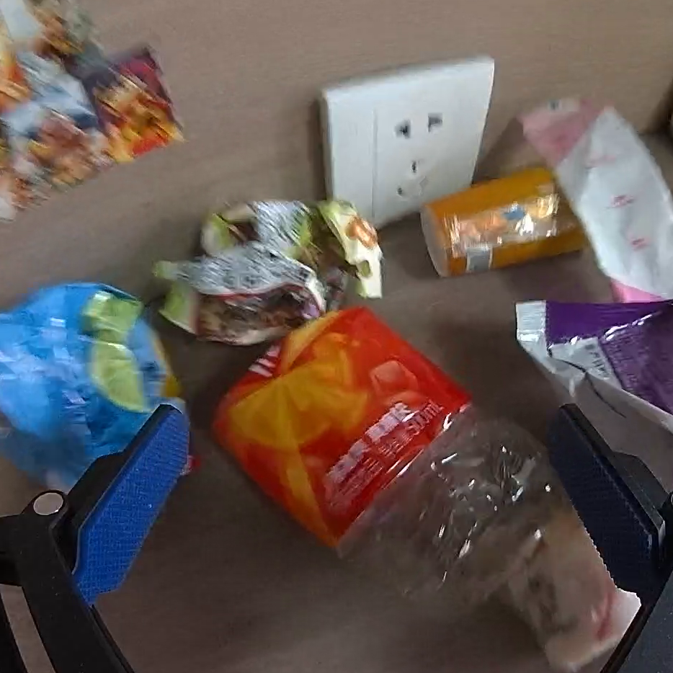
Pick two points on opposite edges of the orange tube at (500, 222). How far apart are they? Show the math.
Actual size ≈ 4.2 cm
Edges: (490, 179), (511, 266)
Size in pixels = √((511 - 490)² + (266 - 179)²) = 89 px
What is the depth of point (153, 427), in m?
0.095
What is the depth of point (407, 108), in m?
0.182
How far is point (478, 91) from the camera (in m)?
0.192
